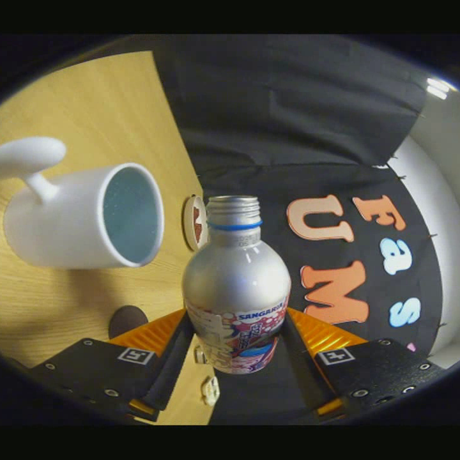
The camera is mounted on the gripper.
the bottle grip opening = 0.060 meters.
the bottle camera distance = 0.100 meters.
